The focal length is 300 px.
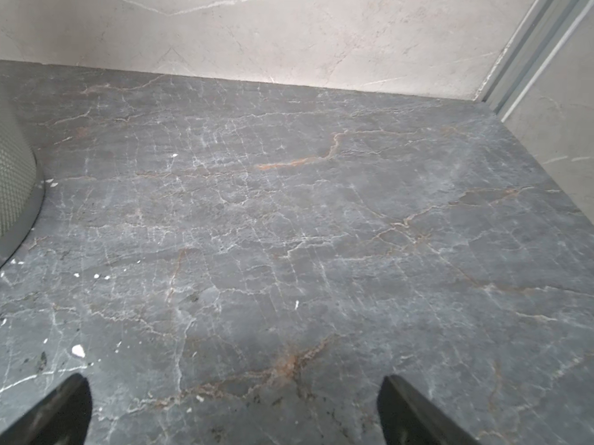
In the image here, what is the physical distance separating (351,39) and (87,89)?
0.336 metres

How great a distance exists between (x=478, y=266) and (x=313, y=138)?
0.593 feet

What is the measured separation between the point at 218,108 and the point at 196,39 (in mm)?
113

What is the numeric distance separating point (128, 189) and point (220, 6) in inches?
10.10

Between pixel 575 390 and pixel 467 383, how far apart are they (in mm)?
64

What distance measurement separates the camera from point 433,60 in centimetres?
43.4

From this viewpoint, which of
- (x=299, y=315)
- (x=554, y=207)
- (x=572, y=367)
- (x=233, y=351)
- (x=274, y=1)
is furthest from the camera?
(x=274, y=1)

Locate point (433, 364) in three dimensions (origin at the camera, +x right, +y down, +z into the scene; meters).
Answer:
(0.079, 0.080, 0.199)

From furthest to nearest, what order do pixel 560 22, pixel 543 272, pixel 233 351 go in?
1. pixel 560 22
2. pixel 543 272
3. pixel 233 351

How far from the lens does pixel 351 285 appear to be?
0.222m

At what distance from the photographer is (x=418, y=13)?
39.2cm

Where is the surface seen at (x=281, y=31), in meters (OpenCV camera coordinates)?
(-0.022, -0.229, 0.380)

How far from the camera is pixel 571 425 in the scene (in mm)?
197

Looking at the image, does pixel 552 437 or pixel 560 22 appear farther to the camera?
pixel 560 22

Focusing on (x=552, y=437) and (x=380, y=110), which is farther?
(x=380, y=110)

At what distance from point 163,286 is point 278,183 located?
13.4cm

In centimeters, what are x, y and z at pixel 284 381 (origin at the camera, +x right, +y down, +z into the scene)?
(-0.9, 8.4, 17.2)

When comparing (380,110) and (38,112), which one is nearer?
(38,112)

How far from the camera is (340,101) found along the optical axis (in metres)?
0.387

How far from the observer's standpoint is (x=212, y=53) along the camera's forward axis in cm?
38.2

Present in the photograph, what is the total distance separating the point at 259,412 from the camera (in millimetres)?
158

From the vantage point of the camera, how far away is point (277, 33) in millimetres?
380

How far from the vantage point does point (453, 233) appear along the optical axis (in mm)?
275
